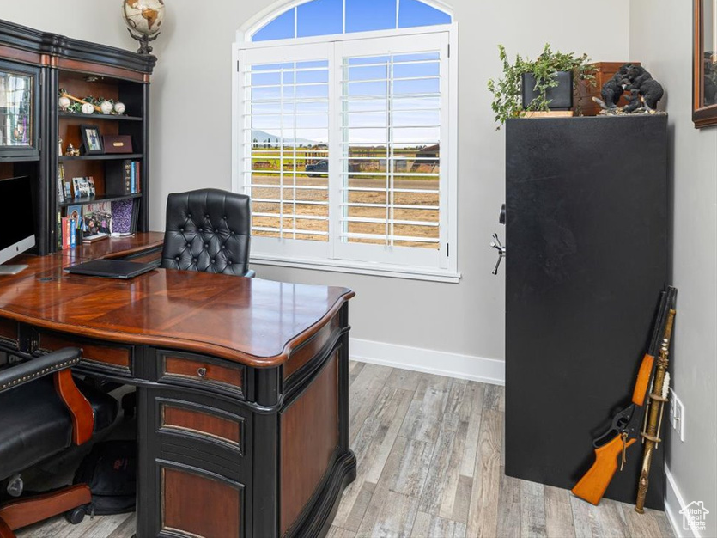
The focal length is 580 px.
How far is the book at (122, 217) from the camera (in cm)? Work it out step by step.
Opposite edges: (124, 198), (124, 235)
Actual size ≈ 28.0 cm
Apparent size = 235 − 198 = 37 px
Depth = focal length × actual size / apparent size = 580 × 28.0 / 37 = 438.9 cm
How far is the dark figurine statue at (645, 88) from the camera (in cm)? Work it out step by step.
Opposite edges: (632, 64), (632, 111)
Actual size ≈ 19.6 cm
Apparent size = 111 − 64 = 47 px
Depth = focal length × actual size / apparent size = 580 × 19.6 / 47 = 241.9 cm
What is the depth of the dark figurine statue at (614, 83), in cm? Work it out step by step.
Opposite edges: (629, 63), (605, 108)
Actual size ≈ 21.6 cm
Apparent size = √((629 − 605)² + (108 − 63)²) = 51 px
Depth = focal length × actual size / apparent size = 580 × 21.6 / 51 = 245.6 cm
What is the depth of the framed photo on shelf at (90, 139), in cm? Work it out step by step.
Opposite edges: (91, 125), (91, 154)
Actual size ≈ 20.2 cm
Apparent size = 154 − 125 = 29 px
Depth = focal length × actual size / apparent size = 580 × 20.2 / 29 = 404.0 cm
